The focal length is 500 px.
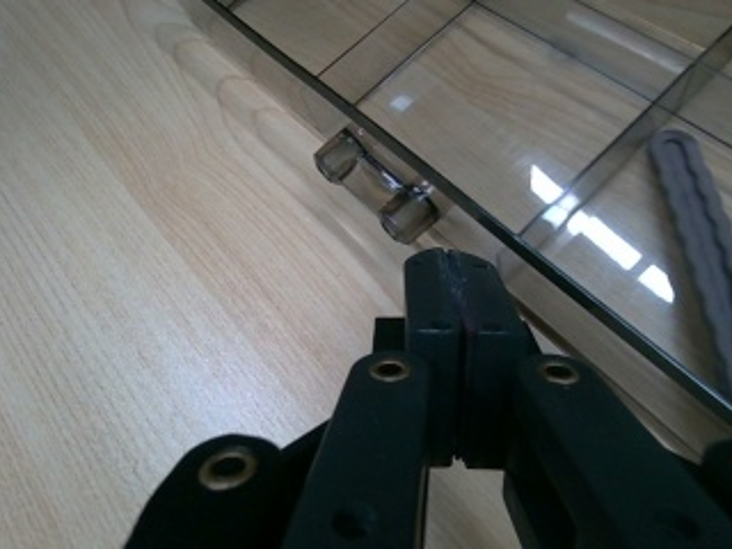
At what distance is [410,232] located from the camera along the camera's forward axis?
0.100 m

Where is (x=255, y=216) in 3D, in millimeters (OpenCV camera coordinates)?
(-32, -17, 146)

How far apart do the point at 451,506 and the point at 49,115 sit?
0.614 feet

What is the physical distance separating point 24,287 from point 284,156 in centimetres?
8.7

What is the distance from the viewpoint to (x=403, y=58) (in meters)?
0.156

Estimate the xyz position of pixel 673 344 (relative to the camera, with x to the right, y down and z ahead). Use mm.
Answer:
(68, 15, 104)

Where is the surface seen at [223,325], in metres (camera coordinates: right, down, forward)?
(-0.037, 0.014, 0.134)

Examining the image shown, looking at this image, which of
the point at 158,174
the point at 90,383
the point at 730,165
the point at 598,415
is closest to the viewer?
the point at 598,415

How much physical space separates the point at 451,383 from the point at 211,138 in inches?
4.84

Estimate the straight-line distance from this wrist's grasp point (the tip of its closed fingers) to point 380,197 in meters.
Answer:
0.032

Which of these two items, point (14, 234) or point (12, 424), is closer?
point (12, 424)

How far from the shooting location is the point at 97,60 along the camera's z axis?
19.2 cm

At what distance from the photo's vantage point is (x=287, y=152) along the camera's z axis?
0.501ft

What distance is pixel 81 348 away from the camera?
0.142 meters

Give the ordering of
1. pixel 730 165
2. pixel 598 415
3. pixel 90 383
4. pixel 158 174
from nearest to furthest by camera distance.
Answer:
pixel 598 415
pixel 730 165
pixel 90 383
pixel 158 174

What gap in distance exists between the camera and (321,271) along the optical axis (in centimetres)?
13.3

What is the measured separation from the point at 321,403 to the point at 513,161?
3.17 inches

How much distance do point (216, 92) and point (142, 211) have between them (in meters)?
0.047

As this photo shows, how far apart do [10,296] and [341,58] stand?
125 millimetres

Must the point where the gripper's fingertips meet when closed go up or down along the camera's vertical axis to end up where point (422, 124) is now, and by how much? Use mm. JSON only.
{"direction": "up", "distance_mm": 50}

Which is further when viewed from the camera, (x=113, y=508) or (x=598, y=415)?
(x=113, y=508)

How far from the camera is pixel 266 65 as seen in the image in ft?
0.559

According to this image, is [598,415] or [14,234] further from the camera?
[14,234]

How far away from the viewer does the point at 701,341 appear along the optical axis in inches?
4.05

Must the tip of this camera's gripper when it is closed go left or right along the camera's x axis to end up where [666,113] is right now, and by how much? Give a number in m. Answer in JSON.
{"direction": "right", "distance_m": 0.063}

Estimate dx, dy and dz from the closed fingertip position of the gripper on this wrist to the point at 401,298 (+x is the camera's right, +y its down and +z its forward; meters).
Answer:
(-0.008, 0.000, 0.013)

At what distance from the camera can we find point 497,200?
12.9cm
